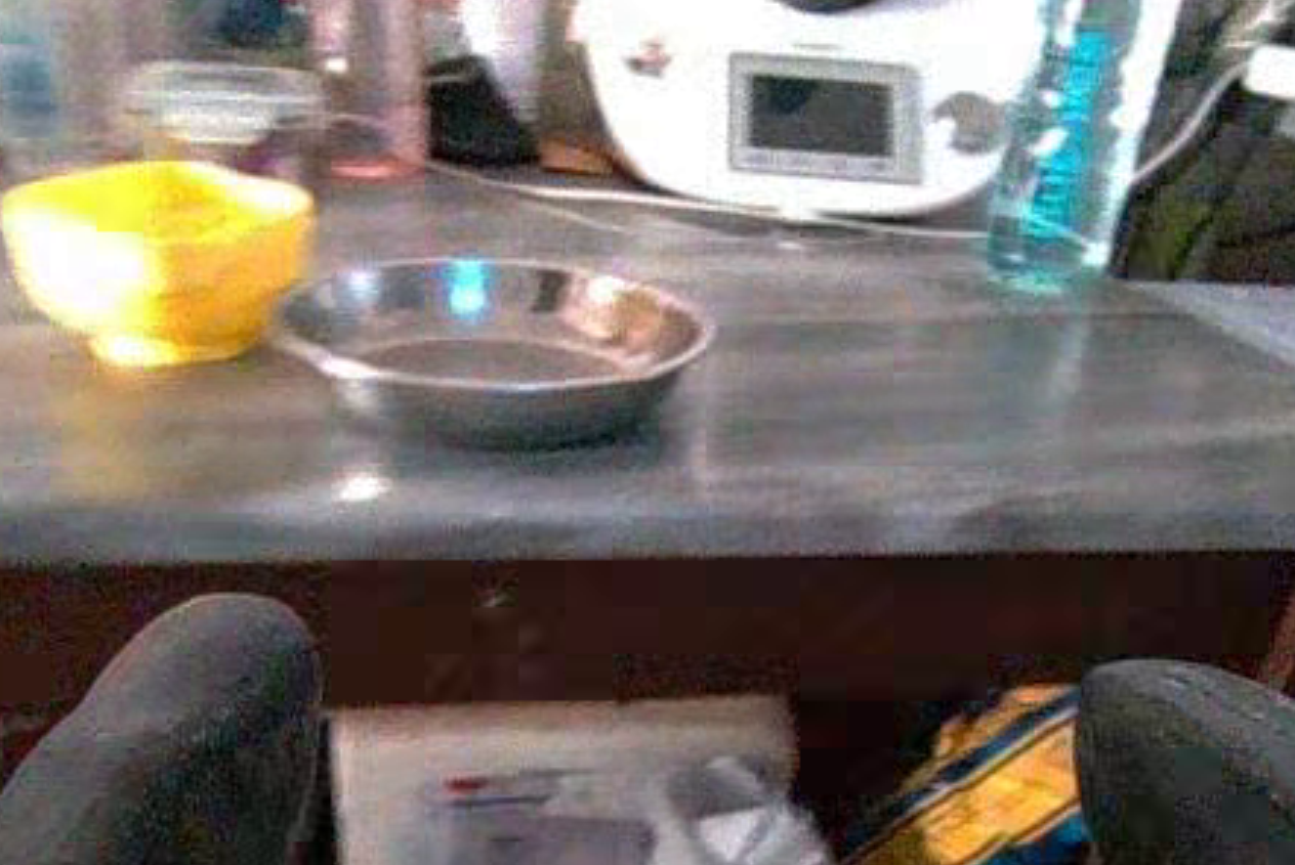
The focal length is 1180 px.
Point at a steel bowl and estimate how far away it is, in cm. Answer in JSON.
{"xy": [490, 344], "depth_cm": 45.6}
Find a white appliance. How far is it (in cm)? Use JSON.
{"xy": [815, 57], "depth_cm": 73.5}
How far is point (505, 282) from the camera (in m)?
0.471
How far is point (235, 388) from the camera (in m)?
0.419
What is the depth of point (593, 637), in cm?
42.6
